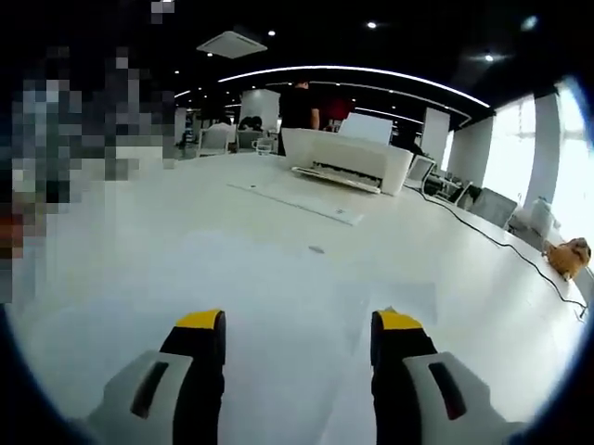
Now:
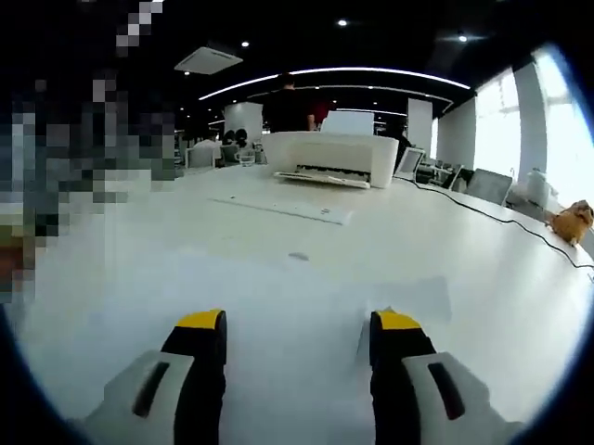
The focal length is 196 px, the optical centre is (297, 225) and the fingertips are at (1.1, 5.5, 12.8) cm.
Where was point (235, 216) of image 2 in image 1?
[252, 205]
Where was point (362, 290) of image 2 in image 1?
[366, 288]
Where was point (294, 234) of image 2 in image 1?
[308, 229]
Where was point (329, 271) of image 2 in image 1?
[337, 267]
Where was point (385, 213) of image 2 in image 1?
[391, 221]
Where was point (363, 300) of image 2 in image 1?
[364, 297]
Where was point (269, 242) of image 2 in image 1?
[284, 234]
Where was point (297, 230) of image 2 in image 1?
[310, 226]
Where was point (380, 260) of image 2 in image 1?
[381, 264]
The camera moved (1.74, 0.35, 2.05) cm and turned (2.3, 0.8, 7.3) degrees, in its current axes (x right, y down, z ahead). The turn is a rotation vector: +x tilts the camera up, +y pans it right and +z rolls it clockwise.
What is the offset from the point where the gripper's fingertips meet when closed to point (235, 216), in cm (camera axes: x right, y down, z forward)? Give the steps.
Same point in image 1: (252, 205)
Lens distortion: too large to triangulate
Depth by eye ≈ 30.2 cm
Right of the camera ≈ -10.0 cm
Down from the camera ≈ -1.4 cm
From the fingertips = (right, down, depth) - fingertips = (-10.0, -1.4, 30.2) - (1.1, 5.5, 12.8) = (-11.1, -6.9, 17.4) cm
Between the fingers? no
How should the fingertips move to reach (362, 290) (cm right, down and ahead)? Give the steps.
Same point in image 1: (366, 288)
Lens distortion: too large to triangulate
Depth by eye ≈ 14.9 cm
Right of the camera ≈ 5.3 cm
Down from the camera ≈ 5.4 cm
From the fingertips = (right, down, depth) - fingertips = (5.3, 5.4, 14.9) - (1.1, 5.5, 12.8) = (4.2, -0.1, 2.1) cm
Between the fingers? no
